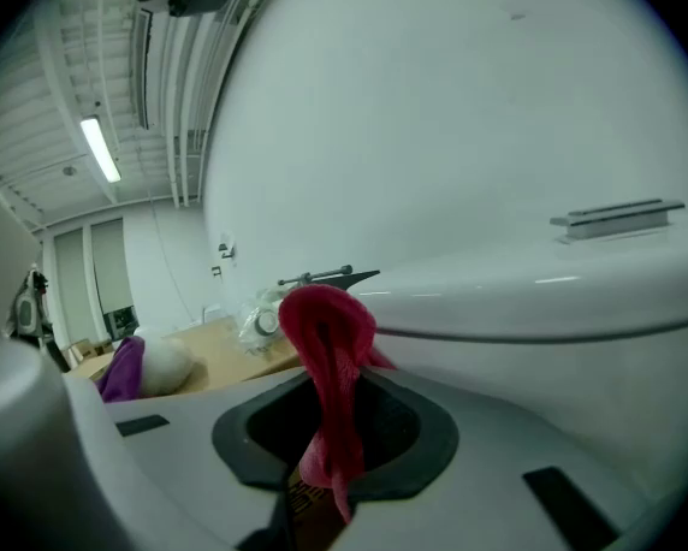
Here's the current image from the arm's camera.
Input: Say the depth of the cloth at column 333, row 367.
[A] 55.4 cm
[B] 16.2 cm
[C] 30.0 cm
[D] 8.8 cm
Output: D
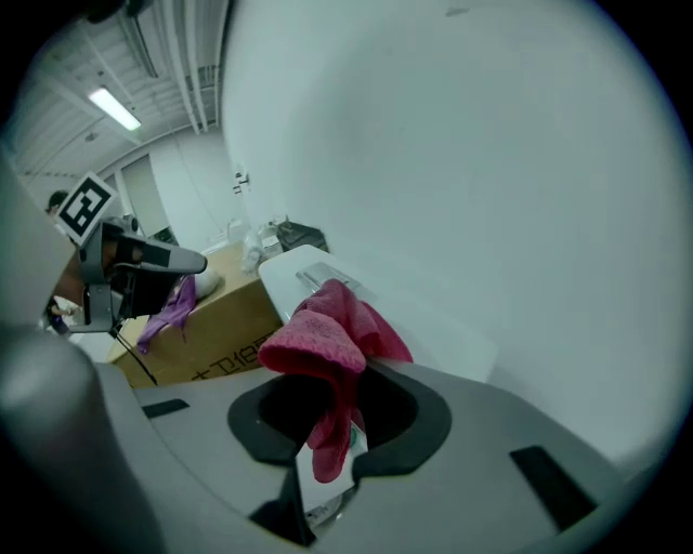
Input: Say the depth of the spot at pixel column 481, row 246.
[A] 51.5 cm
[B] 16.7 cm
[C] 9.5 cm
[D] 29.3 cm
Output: B
